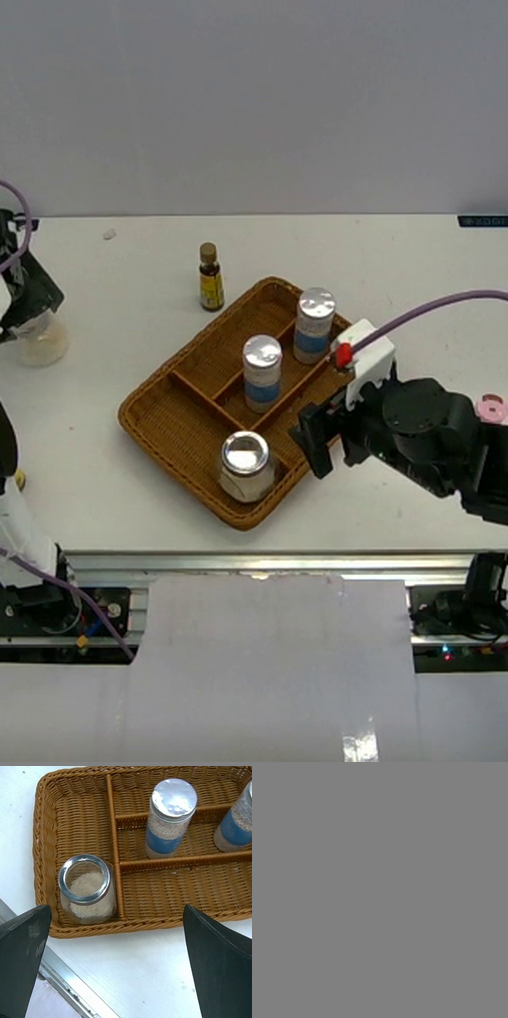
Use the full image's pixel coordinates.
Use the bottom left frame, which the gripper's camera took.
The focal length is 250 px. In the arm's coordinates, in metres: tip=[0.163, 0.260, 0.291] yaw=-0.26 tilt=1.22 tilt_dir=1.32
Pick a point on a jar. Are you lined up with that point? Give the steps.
Jar: at (87, 887)
Where the gripper would land if it went straight down: (126, 948)
Gap right in the image ≈ -0.050 m
Gap up in the image ≈ 0.071 m
Image right, in the arm's axes = (cos(yaw), sin(yaw)) = (cos(-0.26), sin(-0.26)) = (0.966, -0.257)
Image up, in the arm's axes = (-sin(yaw), cos(yaw)) = (0.257, 0.966)
Move = gap right × image right + gap up × image up = -0.050 × (0.966, -0.257) + 0.071 × (0.257, 0.966) = (-0.030, 0.081) m
Goal = tip + move = (0.163, 0.260) + (-0.030, 0.081) = (0.133, 0.341) m
Distance to move = √((-0.030)² + 0.081²) = 0.086 m
Lined up (within 0.02 m)? 0.086 ≥ 0.02, so no
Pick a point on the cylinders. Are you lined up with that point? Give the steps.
Cylinders: at (170, 817)
Where the gripper would land if it went straight down: (126, 948)
Gap right in the image ≈ 0.057 m
Gap up in the image ≈ 0.144 m
Image right, in the arm's axes = (cos(yaw), sin(yaw)) = (cos(-0.26), sin(-0.26)) = (0.966, -0.257)
Image up, in the arm's axes = (-sin(yaw), cos(yaw)) = (0.257, 0.966)
Move = gap right × image right + gap up × image up = 0.057 × (0.966, -0.257) + 0.144 × (0.257, 0.966) = (0.092, 0.124) m
Goal = tip + move = (0.163, 0.260) + (0.092, 0.124) = (0.255, 0.384) m
Distance to move = √(0.092² + 0.124²) = 0.154 m
Lined up (within 0.02 m)? 0.154 ≥ 0.02, so no
